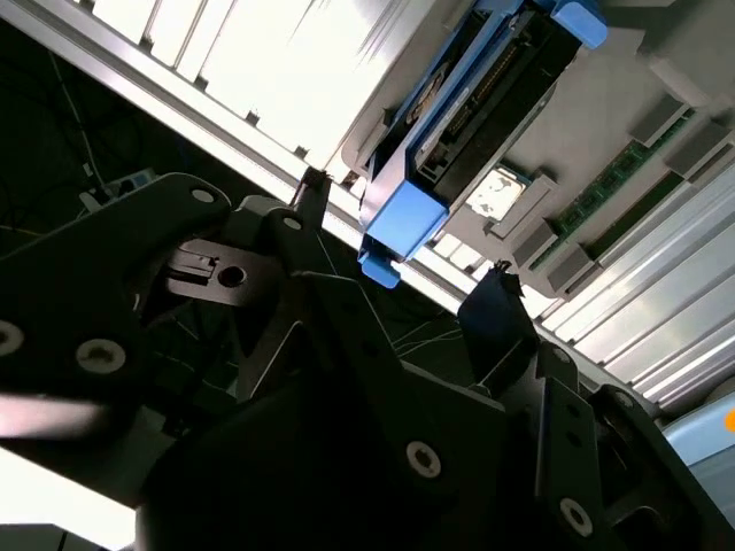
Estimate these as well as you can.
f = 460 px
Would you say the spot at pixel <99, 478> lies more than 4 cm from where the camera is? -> yes
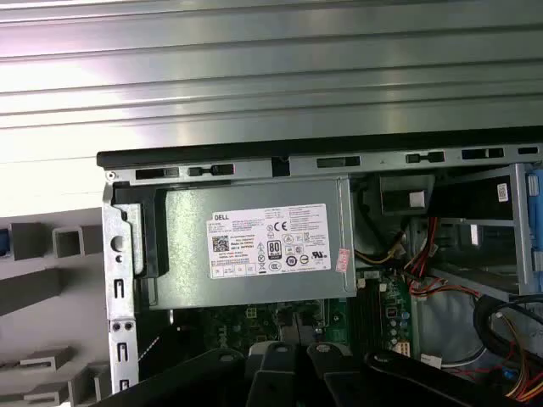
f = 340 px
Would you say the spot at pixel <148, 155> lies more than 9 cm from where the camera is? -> yes
